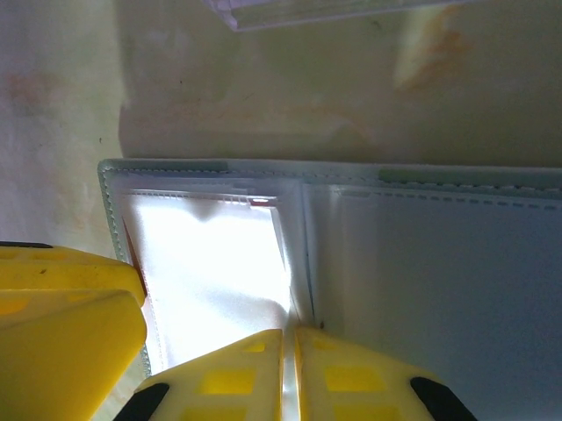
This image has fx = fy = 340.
What distance is there between the point at [149, 299] and the point at [414, 228] in inches?
4.0

What distance is there between the point at [176, 181] and the point at [42, 393] in inches?
2.3

What distance is there between the point at [37, 43] and the point at [399, 239] in inches?
6.0

